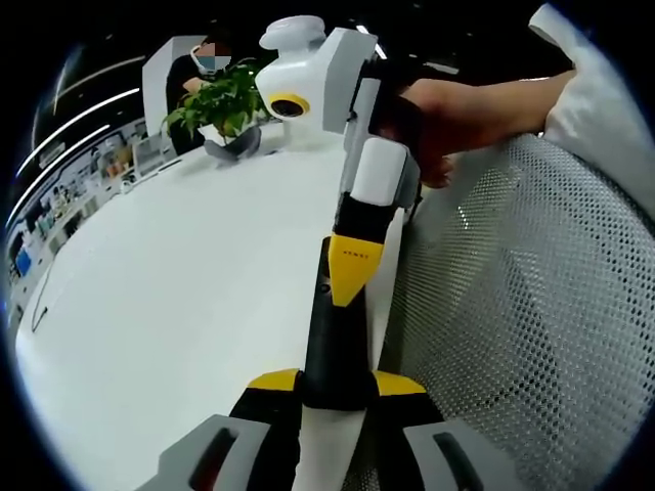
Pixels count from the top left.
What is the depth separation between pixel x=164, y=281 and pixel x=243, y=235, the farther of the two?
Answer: Pixel x=243, y=235 is more remote from the camera than pixel x=164, y=281 by 5.8cm.
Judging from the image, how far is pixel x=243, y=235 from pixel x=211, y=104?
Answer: Between pixel x=243, y=235 and pixel x=211, y=104, the distance is 52.1cm.
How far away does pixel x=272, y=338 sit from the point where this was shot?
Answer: The z-distance from the camera to pixel x=272, y=338 is 14.5cm.
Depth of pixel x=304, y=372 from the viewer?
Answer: The photo places pixel x=304, y=372 at a depth of 11.4cm.
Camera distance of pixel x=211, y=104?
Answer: Pixel x=211, y=104 sits 41.2cm from the camera.
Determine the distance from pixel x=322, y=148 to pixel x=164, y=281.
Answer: The estimated distance from pixel x=164, y=281 to pixel x=322, y=148 is 53.0cm.
